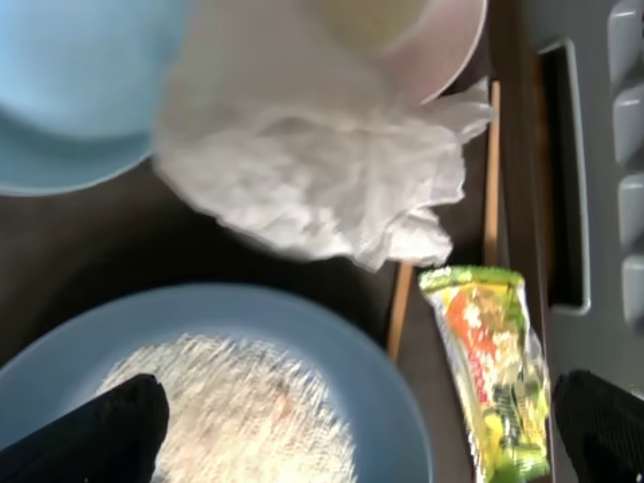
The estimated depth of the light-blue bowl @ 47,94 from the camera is 207 millimeters.
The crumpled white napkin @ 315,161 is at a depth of 182 millimeters.
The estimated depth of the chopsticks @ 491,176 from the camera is 244 millimeters.
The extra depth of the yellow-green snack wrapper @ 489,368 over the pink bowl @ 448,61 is 51 millimeters.
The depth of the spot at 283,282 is 232 millimeters.
